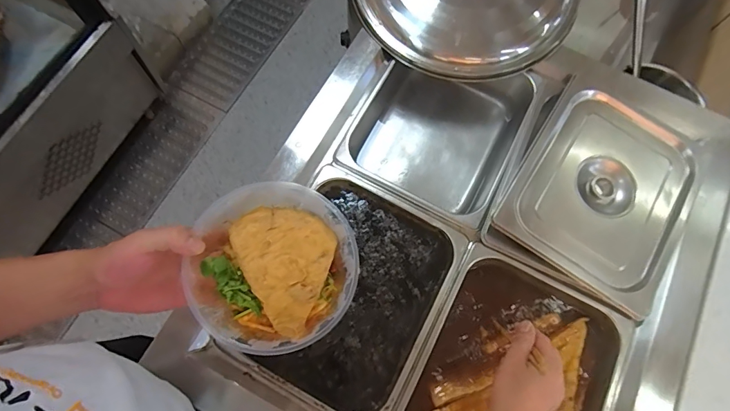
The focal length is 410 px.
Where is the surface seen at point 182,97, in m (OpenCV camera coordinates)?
(-0.614, -0.365, 1.383)

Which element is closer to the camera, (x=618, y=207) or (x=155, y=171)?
(x=618, y=207)

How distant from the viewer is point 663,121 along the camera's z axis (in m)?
0.690

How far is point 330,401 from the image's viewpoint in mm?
556

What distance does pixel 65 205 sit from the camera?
1115 mm

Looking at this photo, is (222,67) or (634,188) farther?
(222,67)

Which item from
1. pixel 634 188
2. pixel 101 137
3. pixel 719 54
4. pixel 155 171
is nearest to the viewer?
pixel 634 188

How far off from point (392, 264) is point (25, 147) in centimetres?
84.7

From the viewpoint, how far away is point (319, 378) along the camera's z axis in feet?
1.859

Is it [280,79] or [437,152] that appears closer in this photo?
[437,152]

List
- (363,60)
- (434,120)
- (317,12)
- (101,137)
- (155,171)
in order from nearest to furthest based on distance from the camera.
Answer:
(363,60) → (434,120) → (101,137) → (155,171) → (317,12)

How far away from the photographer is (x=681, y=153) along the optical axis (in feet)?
2.082

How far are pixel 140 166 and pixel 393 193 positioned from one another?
100.9cm

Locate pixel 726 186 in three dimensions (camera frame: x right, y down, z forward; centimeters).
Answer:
(55.8, -2.9, 63.4)

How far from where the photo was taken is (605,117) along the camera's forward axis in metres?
0.658

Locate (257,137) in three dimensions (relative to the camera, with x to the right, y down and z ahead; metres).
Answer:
(-0.370, -0.234, 1.411)

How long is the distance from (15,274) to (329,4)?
4.510 feet

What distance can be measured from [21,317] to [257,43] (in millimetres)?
1325

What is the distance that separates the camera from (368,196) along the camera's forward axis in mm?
654

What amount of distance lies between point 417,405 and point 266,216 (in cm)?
35.9

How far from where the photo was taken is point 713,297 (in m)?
0.582

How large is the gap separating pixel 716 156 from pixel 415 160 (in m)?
0.479

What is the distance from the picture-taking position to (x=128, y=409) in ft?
1.081
